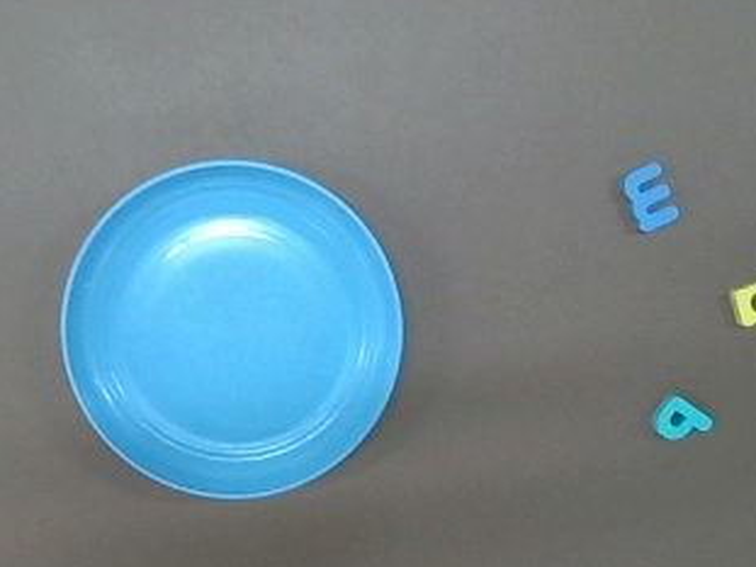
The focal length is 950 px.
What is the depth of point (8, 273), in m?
0.566
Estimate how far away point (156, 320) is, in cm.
56.5
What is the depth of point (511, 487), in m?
0.589
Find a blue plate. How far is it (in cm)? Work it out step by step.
Pixel: (232, 312)
Opposite edges: (61, 329), (402, 329)
Size in pixels = 402 - 61 = 341 px
Physical size ~ 19.8 cm
Distance = focal length * physical size / size in pixels = 950 * 19.8 / 341 = 55.2 cm
